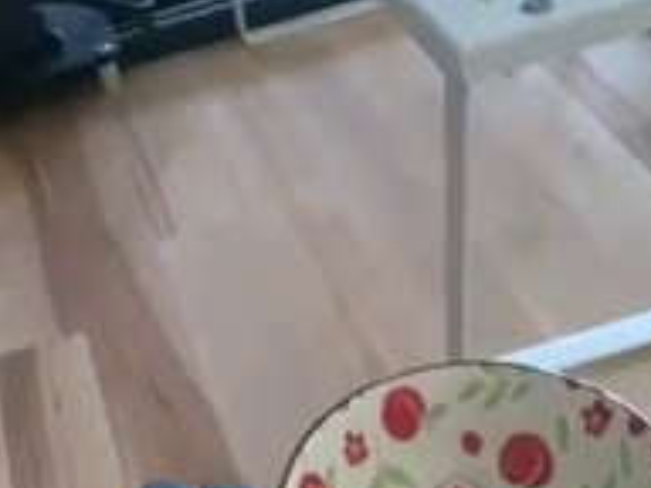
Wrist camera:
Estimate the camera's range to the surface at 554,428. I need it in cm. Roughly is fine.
around 38 cm
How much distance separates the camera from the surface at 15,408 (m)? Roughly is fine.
around 0.46 m
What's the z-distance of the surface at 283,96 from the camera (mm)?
around 630 mm
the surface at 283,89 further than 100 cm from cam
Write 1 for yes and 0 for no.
0
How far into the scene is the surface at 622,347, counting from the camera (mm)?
around 460 mm
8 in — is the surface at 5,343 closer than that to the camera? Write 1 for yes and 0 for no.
0
